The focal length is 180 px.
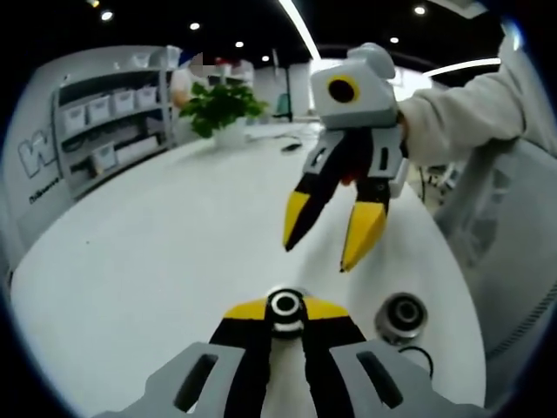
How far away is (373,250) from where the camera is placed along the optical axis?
0.185 m

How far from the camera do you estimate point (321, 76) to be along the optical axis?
123 mm

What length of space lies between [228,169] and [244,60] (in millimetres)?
4660

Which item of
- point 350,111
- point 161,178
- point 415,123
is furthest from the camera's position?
point 161,178

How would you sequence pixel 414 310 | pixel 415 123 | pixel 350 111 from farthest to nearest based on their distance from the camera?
1. pixel 415 123
2. pixel 350 111
3. pixel 414 310

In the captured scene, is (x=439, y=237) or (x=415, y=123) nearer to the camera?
(x=415, y=123)

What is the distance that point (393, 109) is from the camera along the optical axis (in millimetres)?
119

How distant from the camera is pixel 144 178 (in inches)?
20.30

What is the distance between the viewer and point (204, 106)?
0.564 m

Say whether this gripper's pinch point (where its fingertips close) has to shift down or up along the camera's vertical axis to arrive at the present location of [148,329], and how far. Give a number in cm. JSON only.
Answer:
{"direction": "down", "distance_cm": 4.4}

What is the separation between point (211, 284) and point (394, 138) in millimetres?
211

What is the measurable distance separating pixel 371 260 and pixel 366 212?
8.6 centimetres

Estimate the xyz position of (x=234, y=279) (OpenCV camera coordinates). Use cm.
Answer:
(-4.6, 6.2, 16.4)

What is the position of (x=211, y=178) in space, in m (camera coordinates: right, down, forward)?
(-0.175, -0.086, 0.419)

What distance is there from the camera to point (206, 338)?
110 mm

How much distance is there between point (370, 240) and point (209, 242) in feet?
0.590

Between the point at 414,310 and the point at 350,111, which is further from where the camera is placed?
the point at 350,111

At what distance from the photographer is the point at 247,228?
0.234 m

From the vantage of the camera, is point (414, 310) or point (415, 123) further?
point (415, 123)

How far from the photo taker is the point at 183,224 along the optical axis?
24.9cm

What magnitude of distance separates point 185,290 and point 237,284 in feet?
0.173

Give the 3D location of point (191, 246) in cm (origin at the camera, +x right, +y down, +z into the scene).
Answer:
(-11.3, 4.1, 20.5)

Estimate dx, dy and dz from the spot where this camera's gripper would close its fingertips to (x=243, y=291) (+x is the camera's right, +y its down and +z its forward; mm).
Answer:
(-39, 10, 36)

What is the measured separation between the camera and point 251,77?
12.109ft

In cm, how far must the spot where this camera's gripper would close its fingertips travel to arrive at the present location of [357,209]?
7.7

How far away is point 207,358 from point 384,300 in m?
0.143

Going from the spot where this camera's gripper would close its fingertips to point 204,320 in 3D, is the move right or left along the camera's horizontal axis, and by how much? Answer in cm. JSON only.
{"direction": "left", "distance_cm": 6.8}
